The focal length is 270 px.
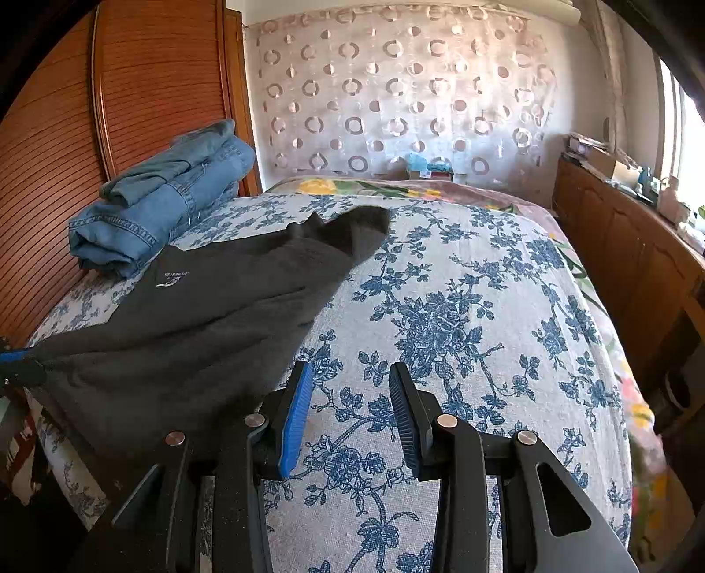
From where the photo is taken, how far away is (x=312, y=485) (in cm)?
10.7

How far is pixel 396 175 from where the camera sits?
6.125ft

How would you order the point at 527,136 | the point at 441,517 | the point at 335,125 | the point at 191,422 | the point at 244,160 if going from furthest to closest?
1. the point at 335,125
2. the point at 527,136
3. the point at 244,160
4. the point at 191,422
5. the point at 441,517

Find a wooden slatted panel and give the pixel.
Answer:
(85,112)

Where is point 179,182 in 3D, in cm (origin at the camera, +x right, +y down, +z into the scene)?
(-22.3, -15.7, 28.1)

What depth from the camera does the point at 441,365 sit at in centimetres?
15.6

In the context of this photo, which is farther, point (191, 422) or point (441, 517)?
point (191, 422)

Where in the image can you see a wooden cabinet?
[626,247]

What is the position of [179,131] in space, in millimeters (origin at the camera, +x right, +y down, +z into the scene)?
(-683, -684, 771)

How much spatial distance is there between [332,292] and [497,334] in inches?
4.94

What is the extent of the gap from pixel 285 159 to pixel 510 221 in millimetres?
2141

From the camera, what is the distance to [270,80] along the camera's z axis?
1.548m

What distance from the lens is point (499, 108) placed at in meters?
1.295

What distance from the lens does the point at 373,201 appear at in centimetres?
35.7

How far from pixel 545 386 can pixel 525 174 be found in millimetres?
2042

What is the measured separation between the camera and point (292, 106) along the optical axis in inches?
66.19

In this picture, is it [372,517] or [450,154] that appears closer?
[372,517]

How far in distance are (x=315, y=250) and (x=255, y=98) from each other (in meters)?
2.278

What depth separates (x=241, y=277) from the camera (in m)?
0.213

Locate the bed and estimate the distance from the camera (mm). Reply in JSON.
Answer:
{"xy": [463, 309], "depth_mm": 191}
